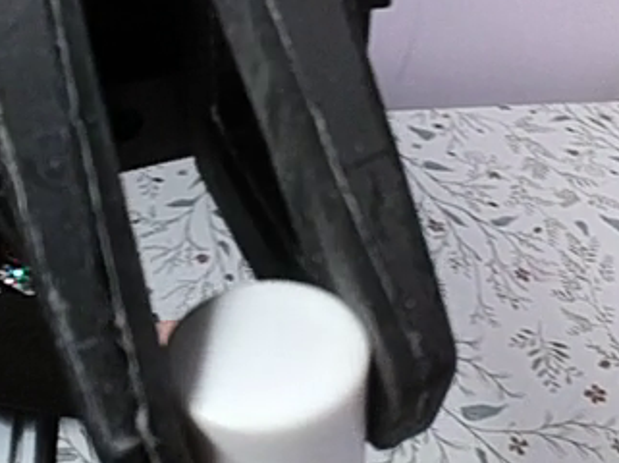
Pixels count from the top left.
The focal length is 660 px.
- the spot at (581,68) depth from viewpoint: 32 inches.
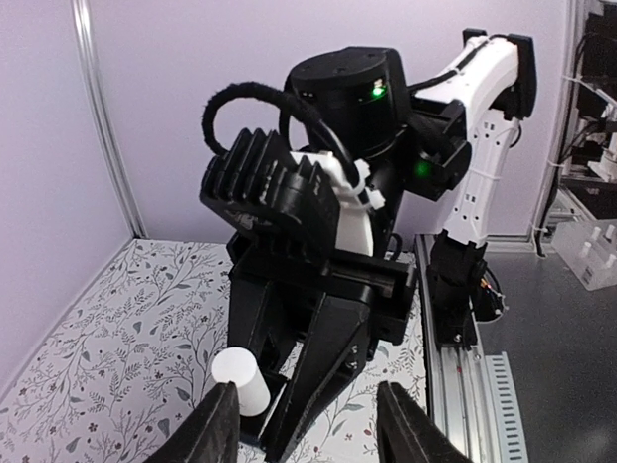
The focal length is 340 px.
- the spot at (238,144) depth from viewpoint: 4 inches.
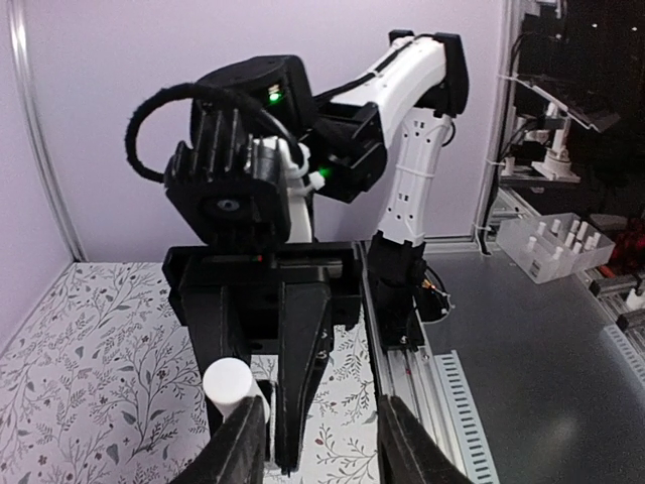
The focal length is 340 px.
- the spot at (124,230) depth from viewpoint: 29 inches.
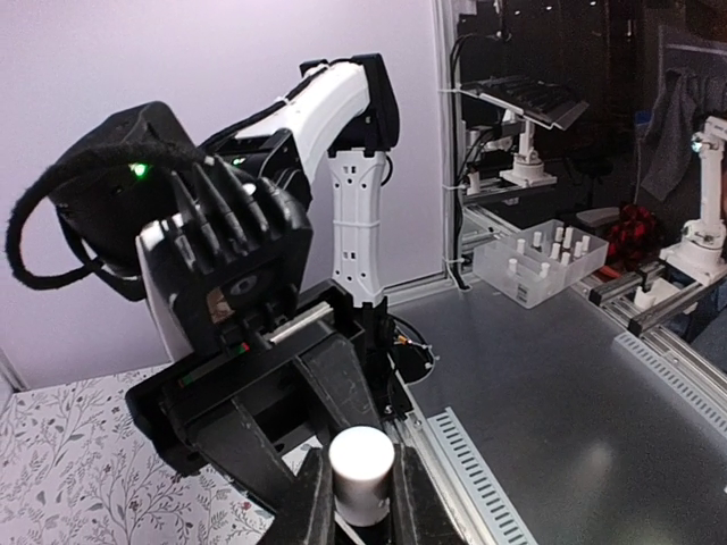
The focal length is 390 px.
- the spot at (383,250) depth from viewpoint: 29 inches.
